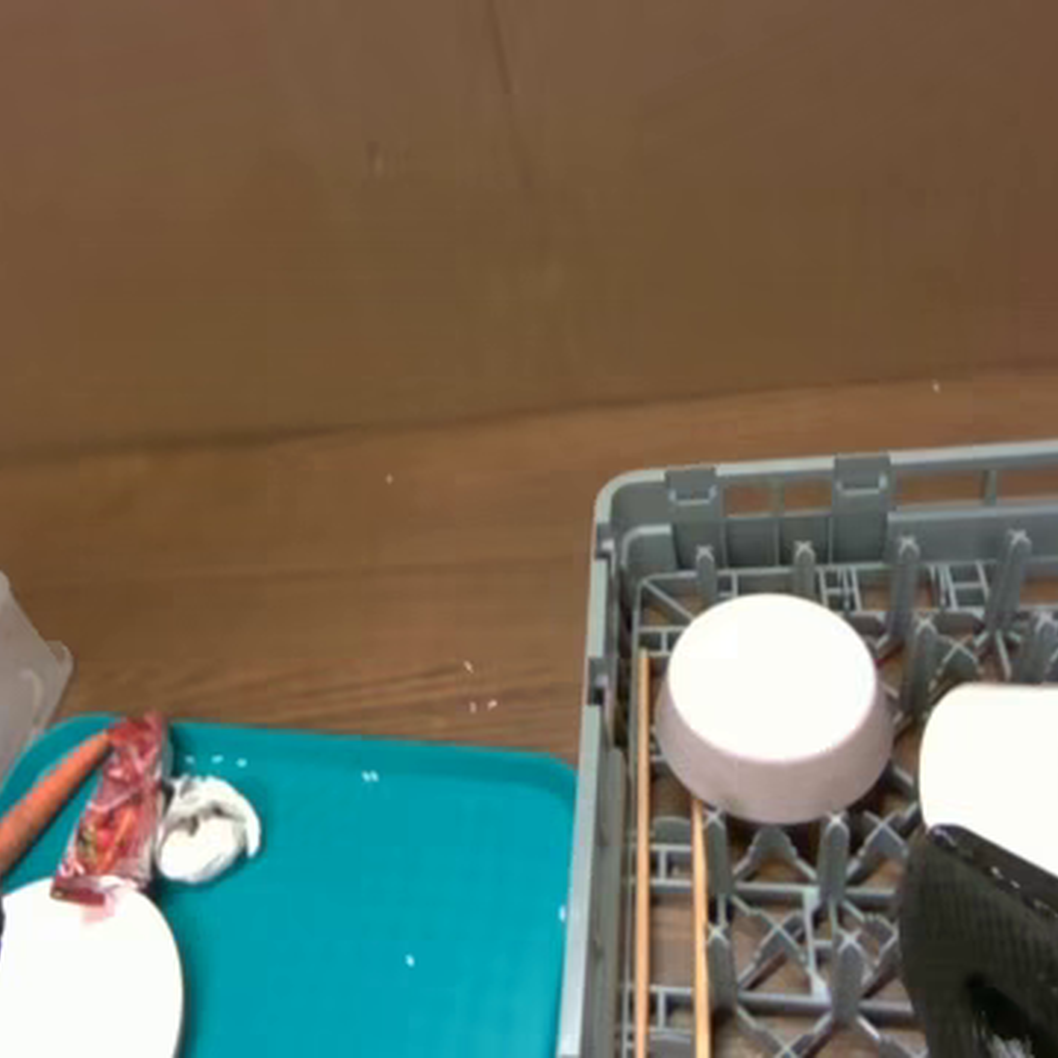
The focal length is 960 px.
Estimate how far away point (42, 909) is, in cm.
57.0
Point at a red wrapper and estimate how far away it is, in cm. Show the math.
Location: (113, 847)
Opposite edges: (91, 904), (161, 720)
Span in the image = √((161 − 91)² + (904 − 720)²) = 197 px
Physical span ≈ 11.8 cm
Distance = focal length × physical span ÷ span in the image = 960 × 11.8 ÷ 197 = 57.5 cm
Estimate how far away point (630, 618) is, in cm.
58.9
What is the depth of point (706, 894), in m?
0.477
